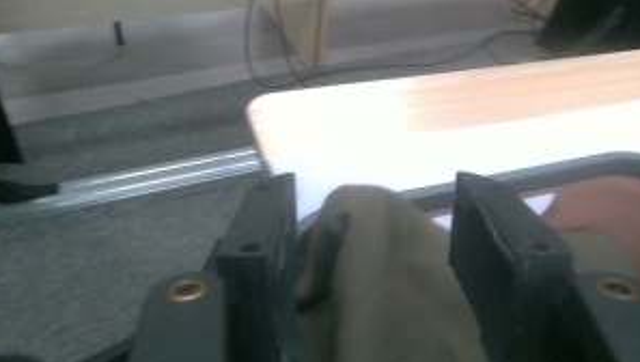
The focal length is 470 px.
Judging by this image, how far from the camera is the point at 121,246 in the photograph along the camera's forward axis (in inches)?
40.57

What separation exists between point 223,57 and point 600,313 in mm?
1622

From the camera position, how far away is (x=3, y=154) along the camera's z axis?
0.998m

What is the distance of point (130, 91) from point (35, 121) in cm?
26.5

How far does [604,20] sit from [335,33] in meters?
0.897

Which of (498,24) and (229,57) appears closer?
(229,57)

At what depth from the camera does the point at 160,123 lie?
131.4cm

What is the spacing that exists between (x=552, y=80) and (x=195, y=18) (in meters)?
1.547

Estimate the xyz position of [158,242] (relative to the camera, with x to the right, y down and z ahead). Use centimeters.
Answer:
(-36.1, 13.7, 104.9)

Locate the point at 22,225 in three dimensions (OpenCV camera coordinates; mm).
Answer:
(-660, 98, 1040)

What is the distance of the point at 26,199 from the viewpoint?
105.0 centimetres

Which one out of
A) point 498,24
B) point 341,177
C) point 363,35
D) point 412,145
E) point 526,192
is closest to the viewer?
point 526,192

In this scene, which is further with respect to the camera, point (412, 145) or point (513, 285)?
point (412, 145)

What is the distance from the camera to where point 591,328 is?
2.42 inches

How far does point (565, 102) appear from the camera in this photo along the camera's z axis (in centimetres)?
42.0

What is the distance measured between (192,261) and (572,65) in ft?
2.700

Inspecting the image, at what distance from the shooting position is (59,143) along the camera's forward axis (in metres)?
1.221

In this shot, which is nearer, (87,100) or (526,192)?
(526,192)

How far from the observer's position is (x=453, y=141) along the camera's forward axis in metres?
0.336

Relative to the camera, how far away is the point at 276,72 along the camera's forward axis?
1543mm

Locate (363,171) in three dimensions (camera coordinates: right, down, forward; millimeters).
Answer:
(28, -6, 305)

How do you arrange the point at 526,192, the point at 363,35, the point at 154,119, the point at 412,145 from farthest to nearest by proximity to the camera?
1. the point at 363,35
2. the point at 154,119
3. the point at 412,145
4. the point at 526,192

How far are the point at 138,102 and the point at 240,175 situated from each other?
0.418m
